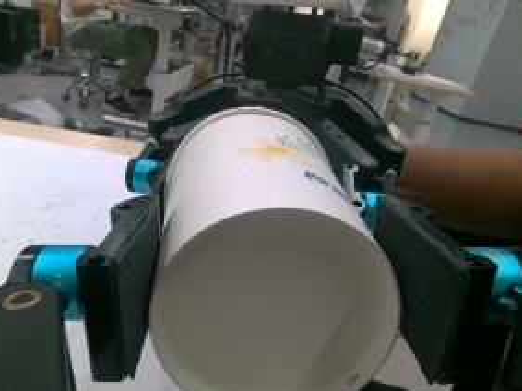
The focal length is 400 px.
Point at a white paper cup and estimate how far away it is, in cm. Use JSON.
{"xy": [275, 308], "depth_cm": 8.3}
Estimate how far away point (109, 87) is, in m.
3.272
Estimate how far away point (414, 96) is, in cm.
314.4
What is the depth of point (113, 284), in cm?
7.2
